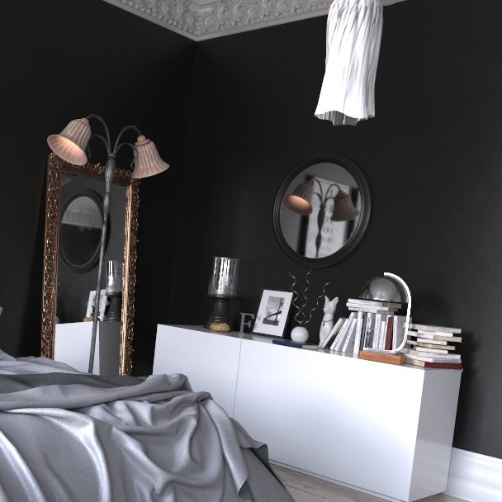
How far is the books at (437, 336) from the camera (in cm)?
494.0
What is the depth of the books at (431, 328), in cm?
493.0
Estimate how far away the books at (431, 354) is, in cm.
494.3
